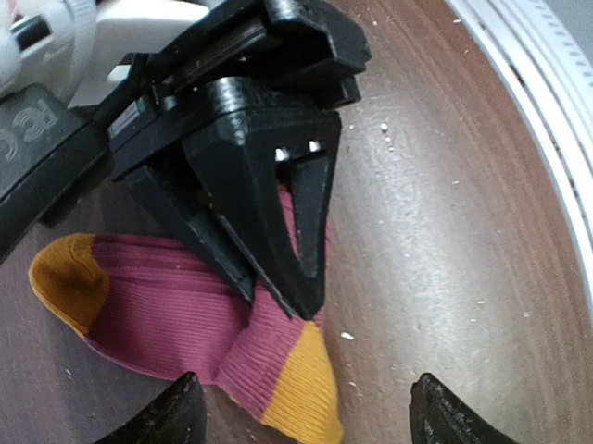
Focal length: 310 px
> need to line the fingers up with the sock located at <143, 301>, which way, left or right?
Left.
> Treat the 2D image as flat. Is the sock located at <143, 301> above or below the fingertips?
Above.
